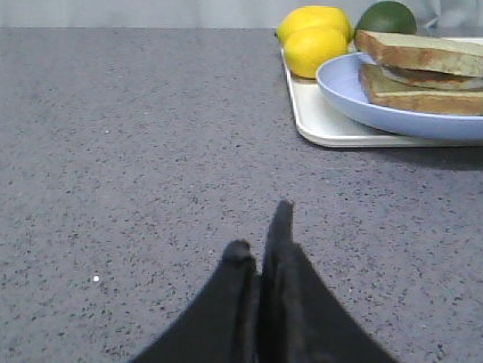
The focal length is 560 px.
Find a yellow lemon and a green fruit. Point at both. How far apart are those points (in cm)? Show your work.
Yellow lemon: at (310, 15), depth ≈ 64.2 cm
Green fruit: at (384, 15), depth ≈ 64.1 cm
Offset in the image plane ≈ 8.5 cm
Depth offset = 64.2 - 64.1 = 0.1 cm
Straight-line distance = sqrt(offset in the image plane^2 + depth offset^2) = sqrt(8.5^2 + 0.1^2) = 8.5 cm
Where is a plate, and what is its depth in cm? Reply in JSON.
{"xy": [338, 77], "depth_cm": 58.1}
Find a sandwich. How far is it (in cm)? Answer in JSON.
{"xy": [430, 74], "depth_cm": 50.9}
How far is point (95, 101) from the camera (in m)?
0.57
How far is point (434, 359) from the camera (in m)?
0.29
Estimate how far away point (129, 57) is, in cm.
68.7
